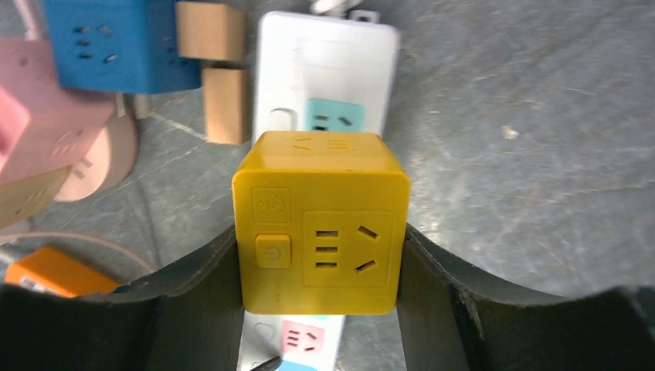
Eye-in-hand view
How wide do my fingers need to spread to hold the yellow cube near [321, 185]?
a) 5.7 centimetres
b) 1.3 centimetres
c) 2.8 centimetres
a) 5.7 centimetres

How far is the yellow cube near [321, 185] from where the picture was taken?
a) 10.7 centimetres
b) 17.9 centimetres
a) 10.7 centimetres

